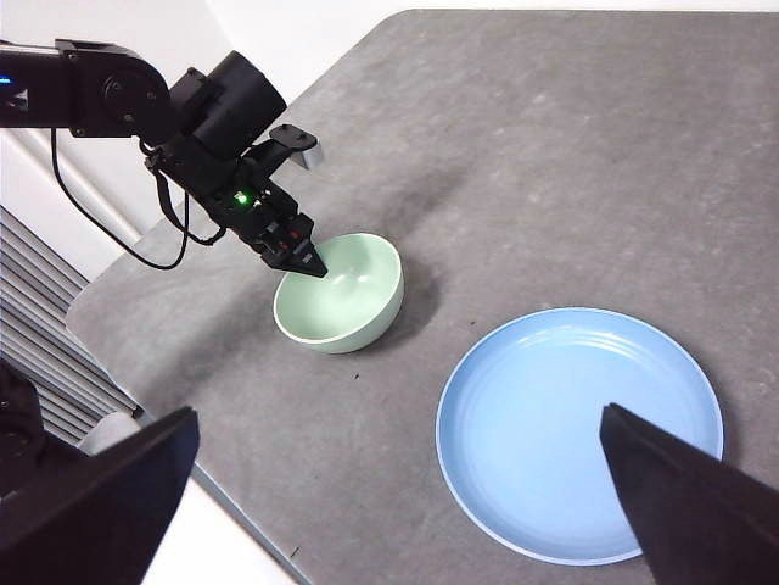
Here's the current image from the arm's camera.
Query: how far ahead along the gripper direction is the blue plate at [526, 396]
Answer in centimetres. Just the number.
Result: 27.8
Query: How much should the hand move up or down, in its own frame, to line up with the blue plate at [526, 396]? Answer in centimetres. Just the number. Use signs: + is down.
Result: 16.8
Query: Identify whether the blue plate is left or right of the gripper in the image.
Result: right
